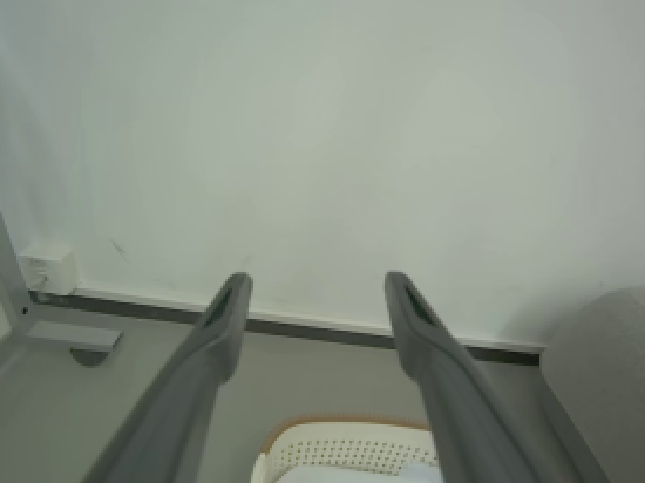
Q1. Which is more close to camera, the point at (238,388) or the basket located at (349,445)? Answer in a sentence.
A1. Between the point at (238,388) and the basket located at (349,445), the one more in the foreground is the basket located at (349,445).

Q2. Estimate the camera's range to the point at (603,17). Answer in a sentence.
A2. The camera sees the point at (603,17) at a depth of 48.5 centimeters.

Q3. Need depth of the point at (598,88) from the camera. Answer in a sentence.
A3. Relative to the camera, the point at (598,88) sits at a depth of 53.2 centimeters.

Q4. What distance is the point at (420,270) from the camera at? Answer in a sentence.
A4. From the viewpoint of this photo, the point at (420,270) is 69.2 centimeters away.

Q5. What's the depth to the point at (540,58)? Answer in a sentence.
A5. From where the picture was taken, the point at (540,58) is about 51.2 centimeters away.

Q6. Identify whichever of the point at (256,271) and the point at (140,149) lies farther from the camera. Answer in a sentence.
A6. Depth comparison of the point at (256,271) and the point at (140,149): the farther is the point at (256,271).

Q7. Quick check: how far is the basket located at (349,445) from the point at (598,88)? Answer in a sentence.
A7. The vector from the basket located at (349,445) to the point at (598,88) has a length of 68.6 centimeters.

